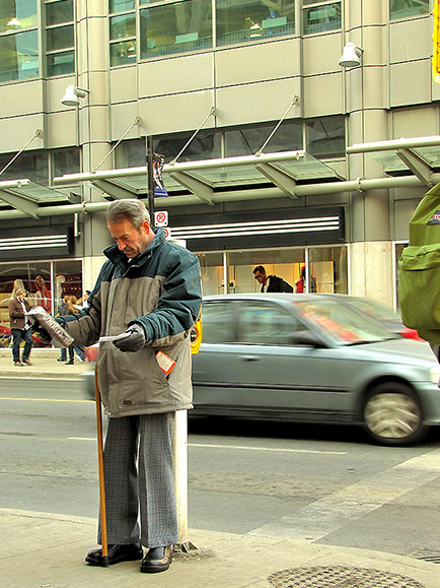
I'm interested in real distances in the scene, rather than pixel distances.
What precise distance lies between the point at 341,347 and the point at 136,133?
637 inches

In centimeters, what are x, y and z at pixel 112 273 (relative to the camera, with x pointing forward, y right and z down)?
(536, -62, -12)

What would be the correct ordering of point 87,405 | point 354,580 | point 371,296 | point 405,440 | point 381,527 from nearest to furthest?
1. point 354,580
2. point 381,527
3. point 405,440
4. point 87,405
5. point 371,296

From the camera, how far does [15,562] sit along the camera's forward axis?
17.0ft

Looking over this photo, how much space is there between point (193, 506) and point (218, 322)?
13.7ft

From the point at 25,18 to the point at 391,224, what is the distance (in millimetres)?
12451

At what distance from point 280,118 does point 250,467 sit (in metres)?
15.7

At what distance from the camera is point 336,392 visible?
10406 mm

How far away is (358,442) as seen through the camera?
10.5m

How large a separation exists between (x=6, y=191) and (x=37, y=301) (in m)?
3.35

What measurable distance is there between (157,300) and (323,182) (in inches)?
739

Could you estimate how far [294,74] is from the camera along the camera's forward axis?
2342 cm

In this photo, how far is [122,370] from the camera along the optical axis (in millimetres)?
5036

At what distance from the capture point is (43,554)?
5.35 meters

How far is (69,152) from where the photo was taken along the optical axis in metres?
26.8

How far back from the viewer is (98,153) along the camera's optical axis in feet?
85.0

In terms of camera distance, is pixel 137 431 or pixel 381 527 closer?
pixel 137 431

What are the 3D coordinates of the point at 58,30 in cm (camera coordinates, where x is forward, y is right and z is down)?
(2705, -466, -756)

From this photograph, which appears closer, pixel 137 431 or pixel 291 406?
pixel 137 431

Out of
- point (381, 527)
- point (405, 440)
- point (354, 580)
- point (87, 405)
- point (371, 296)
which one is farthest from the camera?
point (371, 296)

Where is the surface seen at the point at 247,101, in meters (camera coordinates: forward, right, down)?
(23.97, 0.71, -4.90)

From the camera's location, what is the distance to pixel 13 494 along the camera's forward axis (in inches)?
316
